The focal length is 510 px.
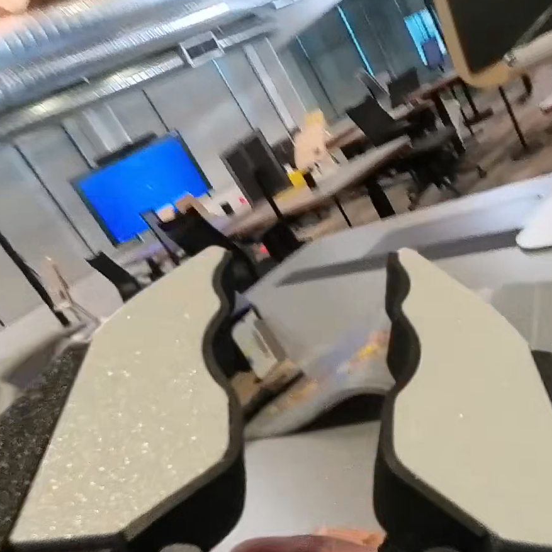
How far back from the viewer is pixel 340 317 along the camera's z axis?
58.9cm

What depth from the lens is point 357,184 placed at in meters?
2.667

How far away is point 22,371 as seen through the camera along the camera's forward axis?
228 millimetres

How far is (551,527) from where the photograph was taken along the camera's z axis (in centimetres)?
6.1

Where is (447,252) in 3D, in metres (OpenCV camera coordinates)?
(0.207, -0.027, 0.588)

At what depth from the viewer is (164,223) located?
2730 mm

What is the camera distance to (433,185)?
4.366 metres

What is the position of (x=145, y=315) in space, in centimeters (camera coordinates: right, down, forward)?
(-2.5, 0.8, 10.2)

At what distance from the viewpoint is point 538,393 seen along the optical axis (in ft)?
0.266

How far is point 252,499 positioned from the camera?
371 millimetres

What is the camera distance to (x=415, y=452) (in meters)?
0.072
